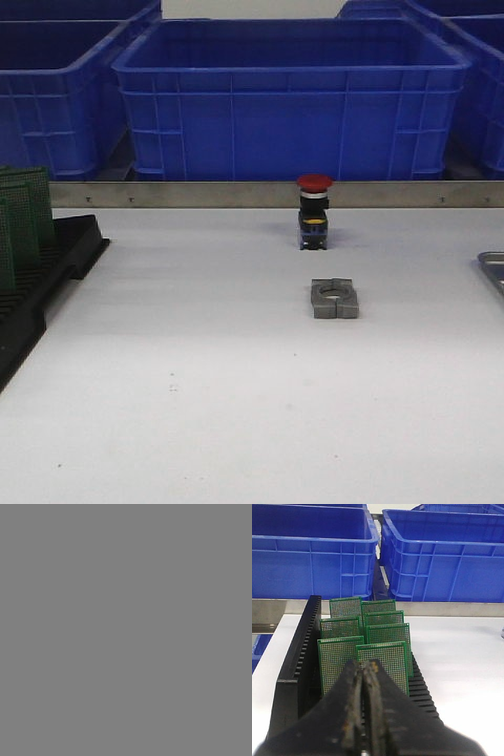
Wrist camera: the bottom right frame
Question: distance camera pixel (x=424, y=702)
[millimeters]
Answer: 328

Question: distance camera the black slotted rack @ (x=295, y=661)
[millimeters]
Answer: 280

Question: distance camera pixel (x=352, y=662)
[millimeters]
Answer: 121

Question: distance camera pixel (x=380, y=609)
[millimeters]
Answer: 443

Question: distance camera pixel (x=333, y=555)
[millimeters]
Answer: 539

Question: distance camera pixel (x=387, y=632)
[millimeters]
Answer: 363

